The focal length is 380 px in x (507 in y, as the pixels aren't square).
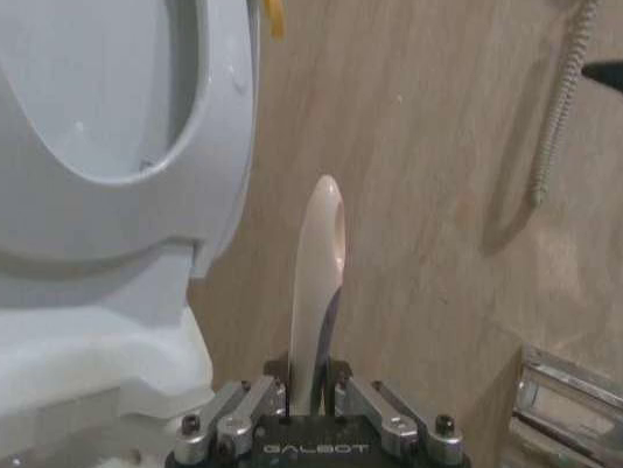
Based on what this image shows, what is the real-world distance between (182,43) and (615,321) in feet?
2.099

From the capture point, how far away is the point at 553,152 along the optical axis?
59.1cm

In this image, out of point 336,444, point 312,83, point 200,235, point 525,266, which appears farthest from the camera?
point 312,83

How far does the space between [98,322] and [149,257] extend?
7.3 centimetres

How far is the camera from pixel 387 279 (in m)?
0.699

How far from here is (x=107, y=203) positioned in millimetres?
335

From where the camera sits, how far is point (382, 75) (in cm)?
72.8

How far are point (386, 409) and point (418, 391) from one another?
57.4 cm

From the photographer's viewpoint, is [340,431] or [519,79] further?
[519,79]

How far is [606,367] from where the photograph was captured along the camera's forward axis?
0.550 metres

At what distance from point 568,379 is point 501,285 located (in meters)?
0.150

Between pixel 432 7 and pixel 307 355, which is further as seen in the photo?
pixel 432 7

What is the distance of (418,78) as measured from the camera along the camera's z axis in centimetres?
69.8

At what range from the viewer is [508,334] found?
0.607m

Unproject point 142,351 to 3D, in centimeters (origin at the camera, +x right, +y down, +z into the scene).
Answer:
(-18.6, 9.8, 40.6)

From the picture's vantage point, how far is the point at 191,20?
0.415 m

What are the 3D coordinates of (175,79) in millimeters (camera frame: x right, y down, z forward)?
(-151, -128, 417)

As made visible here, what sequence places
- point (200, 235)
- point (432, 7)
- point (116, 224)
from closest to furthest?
1. point (116, 224)
2. point (200, 235)
3. point (432, 7)

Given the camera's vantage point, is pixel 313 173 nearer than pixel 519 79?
No

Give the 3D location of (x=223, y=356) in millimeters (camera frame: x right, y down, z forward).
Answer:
(-203, 213, 861)

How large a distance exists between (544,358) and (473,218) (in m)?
0.189

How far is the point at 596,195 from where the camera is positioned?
0.569 m

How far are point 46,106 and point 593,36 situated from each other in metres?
0.718
